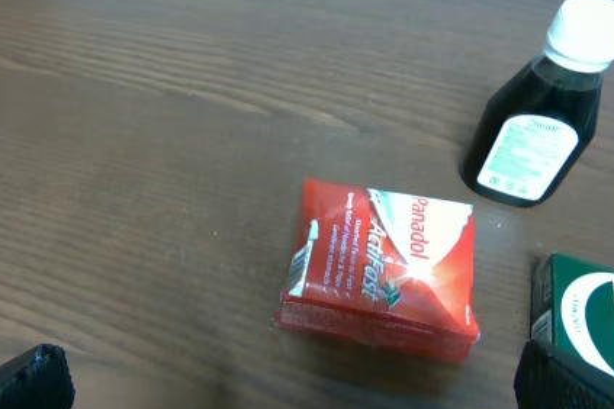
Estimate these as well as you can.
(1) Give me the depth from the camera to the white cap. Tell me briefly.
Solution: It's 196 mm away.
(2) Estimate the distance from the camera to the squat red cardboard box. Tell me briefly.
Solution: Maybe 200 mm.
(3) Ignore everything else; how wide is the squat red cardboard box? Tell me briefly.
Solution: I'd put it at 78 mm.
